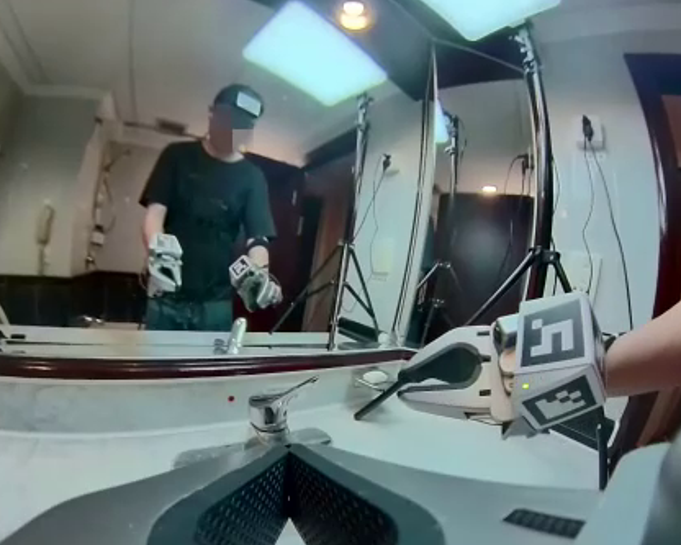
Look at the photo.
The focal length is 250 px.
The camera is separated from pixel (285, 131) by 1838 mm.
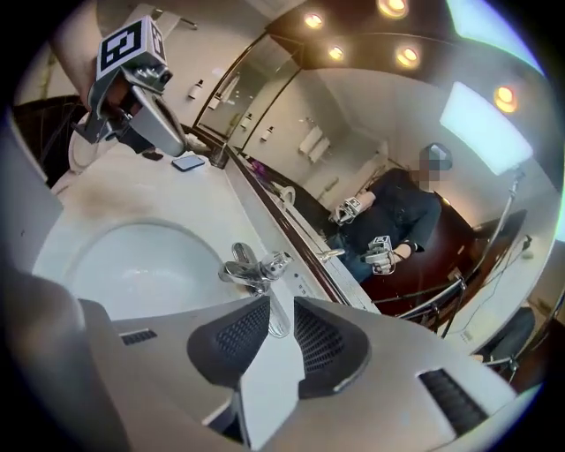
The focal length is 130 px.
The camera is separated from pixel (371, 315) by 60 mm.
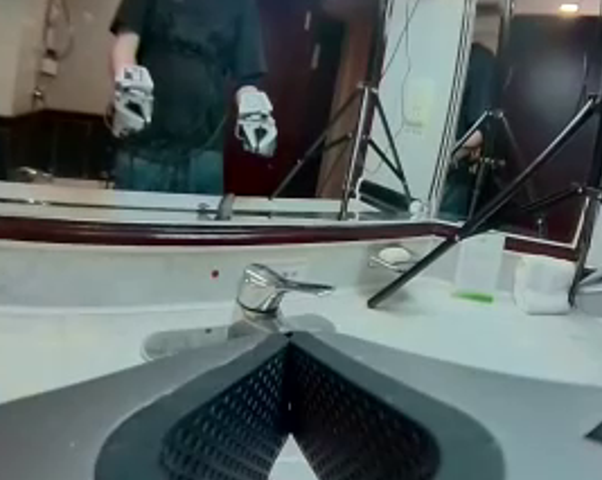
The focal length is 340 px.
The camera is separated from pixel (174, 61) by 907 mm.
